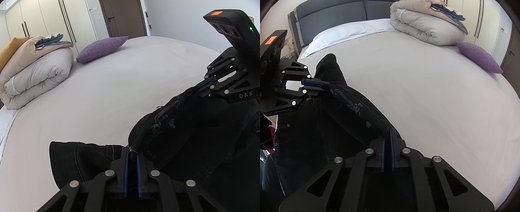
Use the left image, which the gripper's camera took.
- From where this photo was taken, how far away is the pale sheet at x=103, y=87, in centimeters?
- It's roughly 43.1 cm from the lens.
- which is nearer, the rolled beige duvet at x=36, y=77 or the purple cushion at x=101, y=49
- The closer one is the rolled beige duvet.
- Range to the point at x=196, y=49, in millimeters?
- I'd estimate 572 mm.
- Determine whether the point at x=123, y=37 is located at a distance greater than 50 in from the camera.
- No.
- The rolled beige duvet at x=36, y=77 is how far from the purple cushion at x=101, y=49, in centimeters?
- It comes to 48.8 cm.
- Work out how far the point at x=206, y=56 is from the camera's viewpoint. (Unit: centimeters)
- 47.7 cm.
